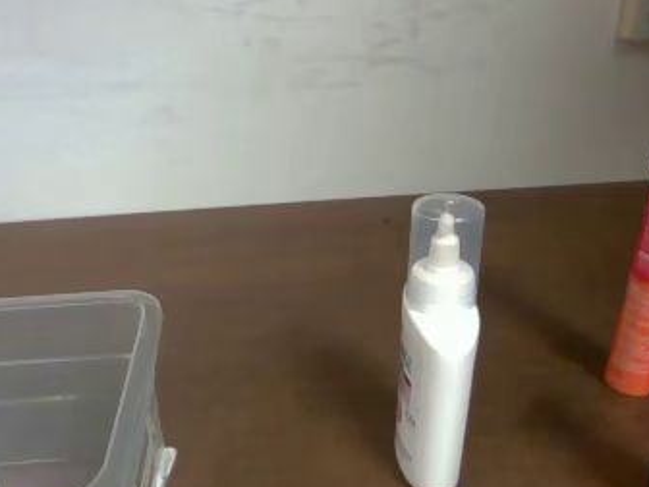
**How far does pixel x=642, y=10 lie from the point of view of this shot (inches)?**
Roughly 22.3 in from the viewpoint.

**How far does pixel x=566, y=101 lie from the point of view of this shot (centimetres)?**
Roughly 60.9 cm from the viewpoint.

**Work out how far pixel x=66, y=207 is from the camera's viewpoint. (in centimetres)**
It's about 60.6 cm away.

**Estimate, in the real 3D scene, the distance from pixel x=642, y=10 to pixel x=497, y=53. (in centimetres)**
It's about 12.6 cm.

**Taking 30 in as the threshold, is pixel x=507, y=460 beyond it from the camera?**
no

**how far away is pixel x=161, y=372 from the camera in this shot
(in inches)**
It's roughly 15.2 in from the lens.

